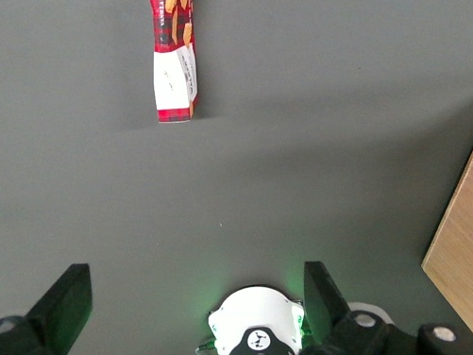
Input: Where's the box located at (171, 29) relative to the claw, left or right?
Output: Left!
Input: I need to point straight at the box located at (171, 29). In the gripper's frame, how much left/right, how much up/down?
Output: Shift 1.7 inches to the left and 5.6 inches up.
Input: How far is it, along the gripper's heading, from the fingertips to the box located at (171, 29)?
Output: Still 11.3 inches.
